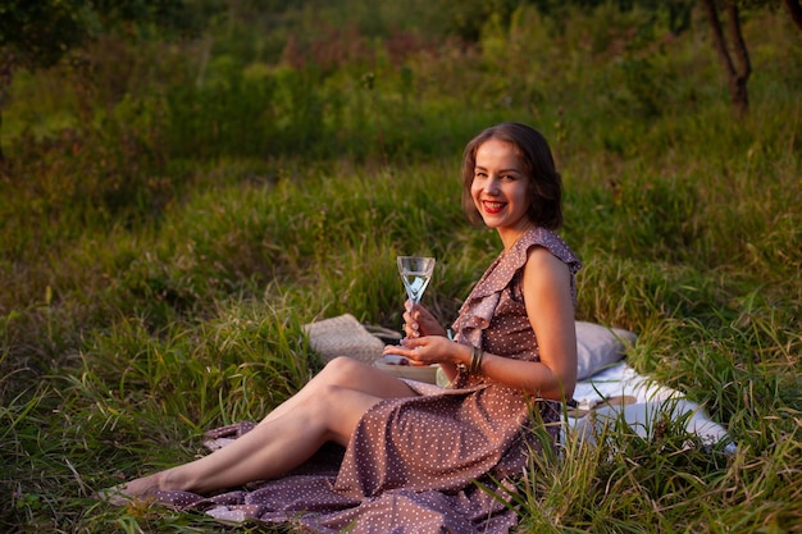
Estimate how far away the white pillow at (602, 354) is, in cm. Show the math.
Edge pixels: (576, 338), (635, 338)
Real size ≈ 29.1 cm
Size in the image = 635 − 576 = 59 px
Focal length ≈ 940 px
Depth = focal length × real size ÷ size in the image = 940 × 29.1 ÷ 59 = 463.6 cm
